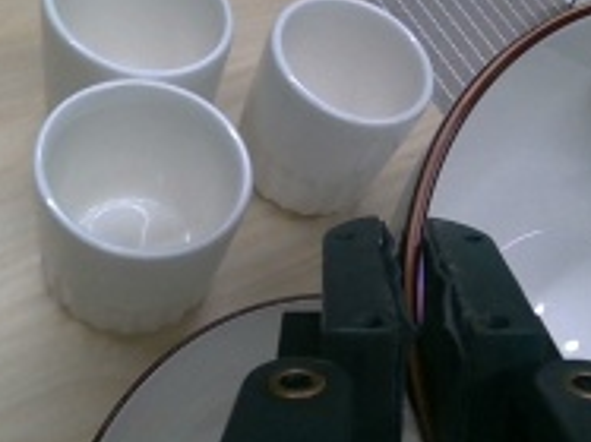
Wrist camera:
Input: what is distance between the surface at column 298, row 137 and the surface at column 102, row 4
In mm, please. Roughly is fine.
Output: about 86 millimetres
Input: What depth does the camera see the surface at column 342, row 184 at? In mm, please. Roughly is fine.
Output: about 273 millimetres
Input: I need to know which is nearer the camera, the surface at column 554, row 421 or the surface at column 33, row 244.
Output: the surface at column 554, row 421
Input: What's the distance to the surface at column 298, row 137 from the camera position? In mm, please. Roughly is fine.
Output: about 250 millimetres
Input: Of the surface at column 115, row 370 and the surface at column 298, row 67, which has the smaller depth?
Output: the surface at column 115, row 370
